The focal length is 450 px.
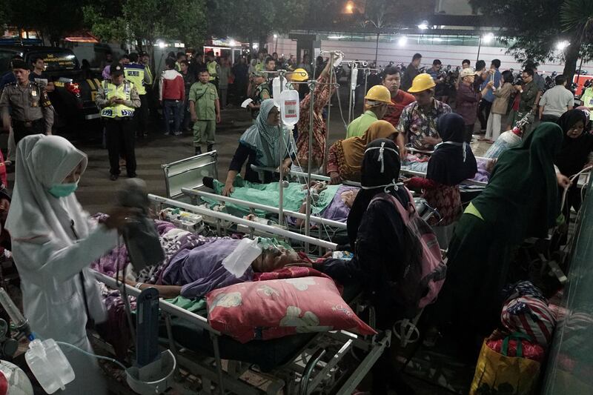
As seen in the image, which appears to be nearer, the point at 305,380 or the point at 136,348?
the point at 136,348

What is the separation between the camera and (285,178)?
5.34m

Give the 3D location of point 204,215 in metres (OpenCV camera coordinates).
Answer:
(-0.87, 0.17, 4.27)

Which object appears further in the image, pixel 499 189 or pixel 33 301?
pixel 499 189

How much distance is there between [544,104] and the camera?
28.2 ft

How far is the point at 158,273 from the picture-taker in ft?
10.7

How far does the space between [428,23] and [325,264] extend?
24336 millimetres

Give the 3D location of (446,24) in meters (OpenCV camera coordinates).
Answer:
(7.87, -9.10, 23.66)

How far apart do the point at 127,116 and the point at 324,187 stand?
4.08m

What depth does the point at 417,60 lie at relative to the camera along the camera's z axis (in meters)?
10.9

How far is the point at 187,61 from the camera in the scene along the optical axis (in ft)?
47.2

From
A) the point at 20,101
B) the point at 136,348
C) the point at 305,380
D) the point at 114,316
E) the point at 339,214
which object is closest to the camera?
the point at 136,348

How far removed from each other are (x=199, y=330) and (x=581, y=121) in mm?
4868

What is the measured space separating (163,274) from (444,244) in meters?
2.63

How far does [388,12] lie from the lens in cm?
3042

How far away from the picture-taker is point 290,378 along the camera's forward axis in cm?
260

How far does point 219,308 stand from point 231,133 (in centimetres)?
966

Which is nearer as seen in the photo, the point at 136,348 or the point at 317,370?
the point at 136,348

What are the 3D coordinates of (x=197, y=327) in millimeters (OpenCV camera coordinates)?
(-579, 759, 2639)

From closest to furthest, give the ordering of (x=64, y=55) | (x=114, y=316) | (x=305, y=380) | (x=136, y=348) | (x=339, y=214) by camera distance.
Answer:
(x=136, y=348), (x=305, y=380), (x=114, y=316), (x=339, y=214), (x=64, y=55)

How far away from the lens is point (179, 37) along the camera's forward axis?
500 inches

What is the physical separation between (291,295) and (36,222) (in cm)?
128

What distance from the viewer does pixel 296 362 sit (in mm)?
3188
